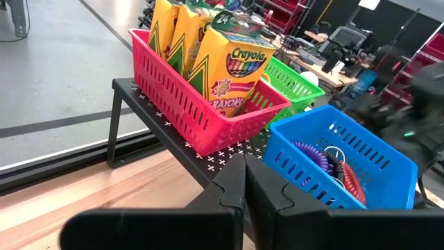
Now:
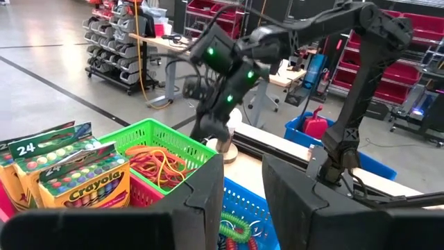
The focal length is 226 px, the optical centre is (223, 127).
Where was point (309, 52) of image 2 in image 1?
[362, 64]
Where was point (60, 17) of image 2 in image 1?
out of view
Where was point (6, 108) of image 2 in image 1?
[62, 32]
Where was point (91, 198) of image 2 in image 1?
[238, 67]
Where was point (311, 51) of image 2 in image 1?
[363, 64]
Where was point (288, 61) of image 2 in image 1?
[343, 65]
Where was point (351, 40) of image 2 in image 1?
[410, 65]
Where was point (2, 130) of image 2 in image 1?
[55, 50]
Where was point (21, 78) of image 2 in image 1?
[80, 9]
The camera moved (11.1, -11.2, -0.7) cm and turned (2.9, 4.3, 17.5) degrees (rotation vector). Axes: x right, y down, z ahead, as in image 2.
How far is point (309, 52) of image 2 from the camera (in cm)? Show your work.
Same point in image 1: (362, 64)
Lens distortion: small
Without the rotation = (362, 64) rotated by (-2.9, -4.3, -17.5) degrees = (316, 44)
Disparity in y = 44 - 52 = -8 px, too small to triangulate
Estimated depth: about 339.1 cm
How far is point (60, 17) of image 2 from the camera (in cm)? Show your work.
Same point in image 1: out of view, so can't triangulate
Estimated depth: about 522.4 cm
